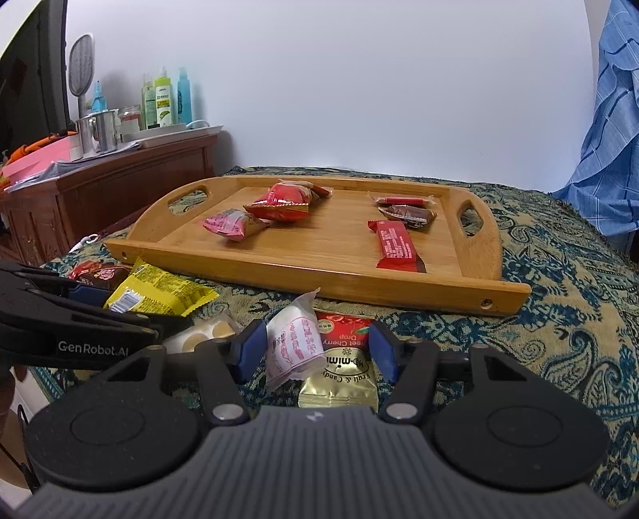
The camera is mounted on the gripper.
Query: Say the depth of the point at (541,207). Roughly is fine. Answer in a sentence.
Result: The point at (541,207) has a depth from the camera of 44 centimeters.
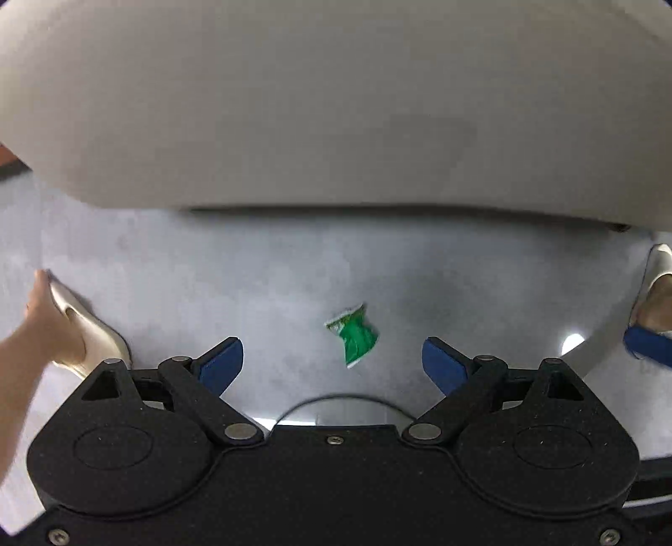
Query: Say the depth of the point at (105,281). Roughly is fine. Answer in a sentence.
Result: The point at (105,281) has a depth from the camera of 36 centimeters.
